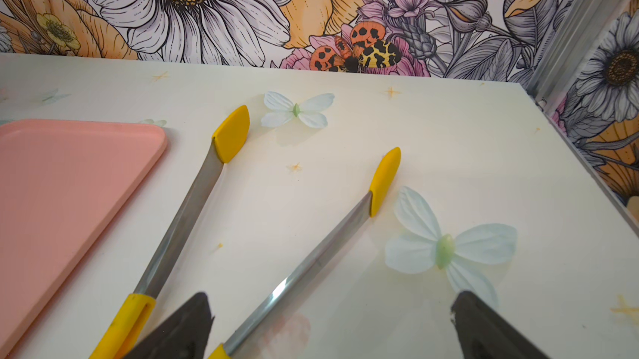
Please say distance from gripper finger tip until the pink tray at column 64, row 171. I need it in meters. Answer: 0.319
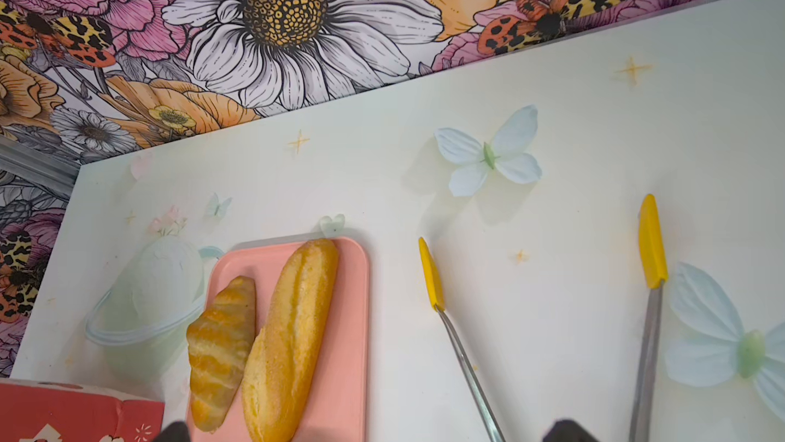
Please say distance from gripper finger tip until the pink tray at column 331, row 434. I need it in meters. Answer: 0.292
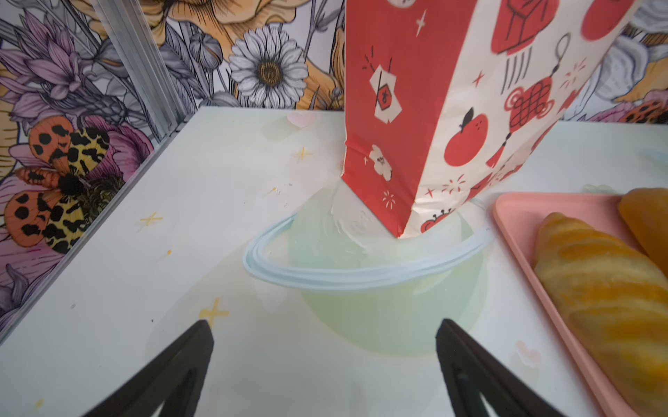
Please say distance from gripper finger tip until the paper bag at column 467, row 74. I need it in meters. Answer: 0.146
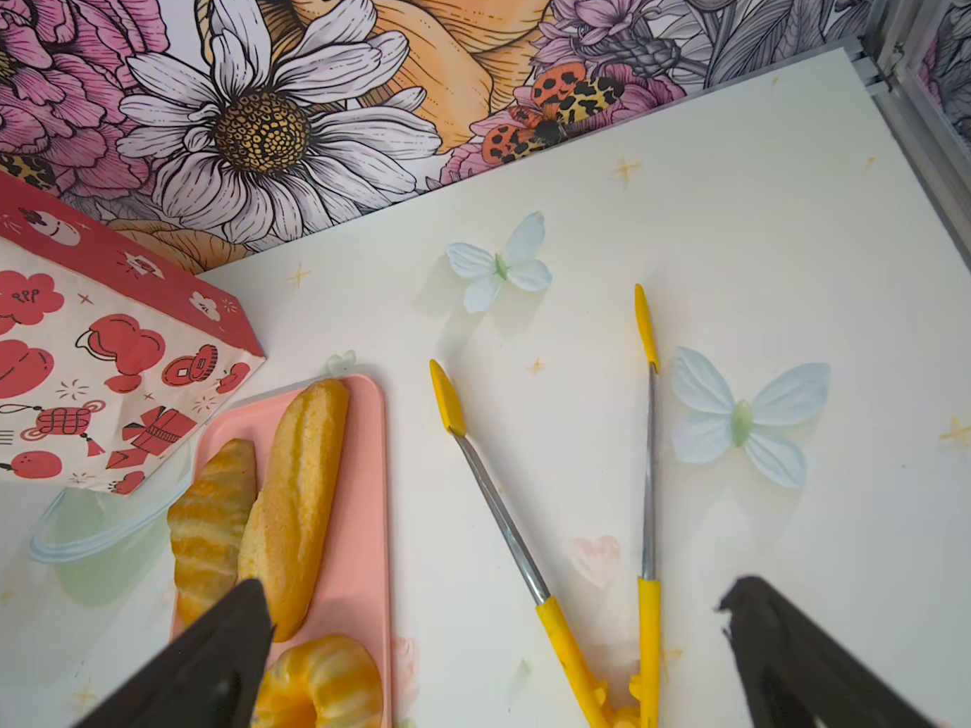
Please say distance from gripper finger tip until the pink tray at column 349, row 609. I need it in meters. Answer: 0.355
